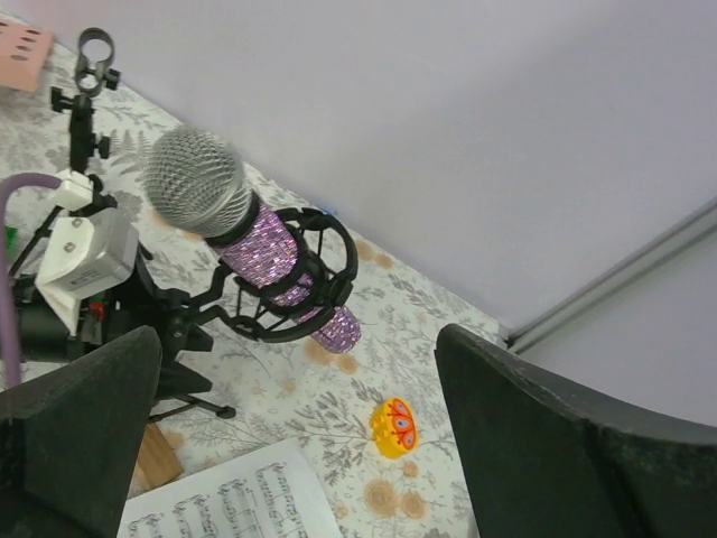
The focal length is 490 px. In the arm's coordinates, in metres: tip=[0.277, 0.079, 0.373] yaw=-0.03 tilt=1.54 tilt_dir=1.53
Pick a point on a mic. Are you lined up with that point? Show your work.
Mic: pixel (202, 195)
Spot straight below the gripper: (147, 536)
Offset right in the picture: about -0.032 m (measured parallel to the ground, though from here the point appears right of the landing spot)
Offset up in the picture: about 0.097 m
Picture right, in the arm's axes = (cos(yaw), sin(yaw)) = (cos(-0.03), sin(-0.03)) = (1.000, -0.030)
Picture up, in the arm's axes = (-sin(yaw), cos(yaw)) = (0.030, 1.000)
Move = offset right * picture right + offset up * picture up = -0.032 * (1.000, -0.030) + 0.097 * (0.030, 1.000) = (-0.029, 0.098) m
Goal = tip + move = (0.277, 0.079) + (-0.029, 0.098) = (0.248, 0.177) m
Distance to move = sqrt((-0.029)^2 + 0.098^2) = 0.102 m
Lined up (within 0.02 m)? 0.102 >= 0.02, so no
